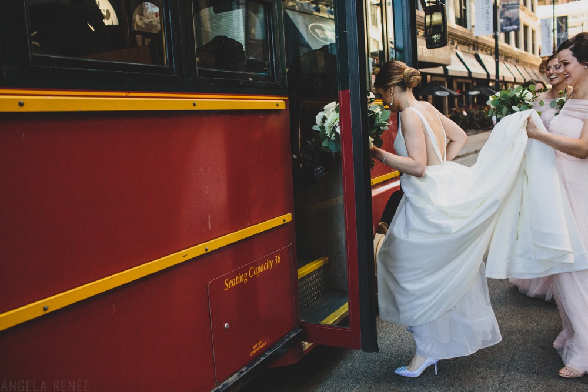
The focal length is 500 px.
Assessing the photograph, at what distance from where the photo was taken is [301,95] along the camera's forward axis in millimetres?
3455

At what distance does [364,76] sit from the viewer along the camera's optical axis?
2.44 metres

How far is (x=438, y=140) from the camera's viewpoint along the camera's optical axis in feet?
10.1

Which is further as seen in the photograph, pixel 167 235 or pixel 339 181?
pixel 339 181

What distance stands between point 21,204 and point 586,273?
3.03 meters

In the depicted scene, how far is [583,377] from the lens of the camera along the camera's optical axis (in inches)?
116

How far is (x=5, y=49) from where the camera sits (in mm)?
1430

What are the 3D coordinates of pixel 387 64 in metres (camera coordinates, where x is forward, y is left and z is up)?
(3.09, -0.58, 0.82)

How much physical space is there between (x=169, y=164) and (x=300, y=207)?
5.38 feet

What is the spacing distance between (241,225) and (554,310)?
116 inches

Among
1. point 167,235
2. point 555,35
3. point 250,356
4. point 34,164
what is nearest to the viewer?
point 34,164

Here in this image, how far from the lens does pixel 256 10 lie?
2572 millimetres

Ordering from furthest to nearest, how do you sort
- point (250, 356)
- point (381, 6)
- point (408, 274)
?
point (381, 6) > point (408, 274) > point (250, 356)

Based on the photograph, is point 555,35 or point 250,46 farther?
point 555,35

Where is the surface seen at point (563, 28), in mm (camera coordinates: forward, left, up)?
(23406, -12646, 7861)

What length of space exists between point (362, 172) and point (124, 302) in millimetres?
1276

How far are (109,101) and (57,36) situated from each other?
26 centimetres

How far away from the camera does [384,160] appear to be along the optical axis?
2918mm

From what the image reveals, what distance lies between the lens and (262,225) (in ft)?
8.45

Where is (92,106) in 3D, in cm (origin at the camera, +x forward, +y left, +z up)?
(166, 67, 30)

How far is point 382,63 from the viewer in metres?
4.21

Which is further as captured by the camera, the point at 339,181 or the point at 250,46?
the point at 339,181

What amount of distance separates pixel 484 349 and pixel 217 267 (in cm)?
213
